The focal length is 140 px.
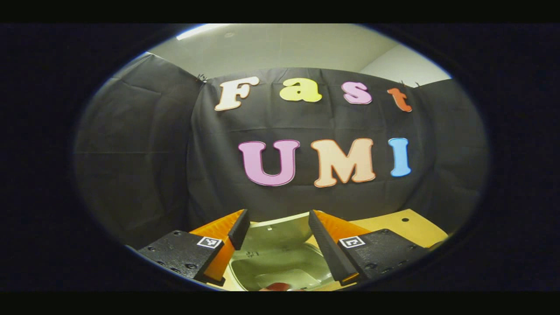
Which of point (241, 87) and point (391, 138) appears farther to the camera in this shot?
point (241, 87)

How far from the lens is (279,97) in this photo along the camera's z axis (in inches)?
28.61

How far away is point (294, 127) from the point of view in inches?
27.95

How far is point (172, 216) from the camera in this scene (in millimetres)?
551

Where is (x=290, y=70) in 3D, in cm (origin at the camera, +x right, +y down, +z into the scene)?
(7.1, -66.9, 73.7)

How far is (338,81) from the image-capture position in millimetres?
700

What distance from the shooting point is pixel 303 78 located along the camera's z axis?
2.392 ft

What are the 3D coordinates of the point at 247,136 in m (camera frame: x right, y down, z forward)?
(-0.181, -0.144, 0.738)

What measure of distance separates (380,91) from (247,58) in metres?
1.751

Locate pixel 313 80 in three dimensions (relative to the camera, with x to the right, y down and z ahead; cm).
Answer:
(21.5, -56.5, 72.2)

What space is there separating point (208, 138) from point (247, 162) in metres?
0.318

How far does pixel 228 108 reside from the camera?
29.58 inches

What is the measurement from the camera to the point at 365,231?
8.1 cm

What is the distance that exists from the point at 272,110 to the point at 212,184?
1.990 ft

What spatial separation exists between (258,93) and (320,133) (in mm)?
452

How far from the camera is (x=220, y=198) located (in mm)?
746

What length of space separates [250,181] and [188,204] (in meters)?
0.491

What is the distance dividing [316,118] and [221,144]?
0.560m

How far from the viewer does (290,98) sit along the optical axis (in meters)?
0.726
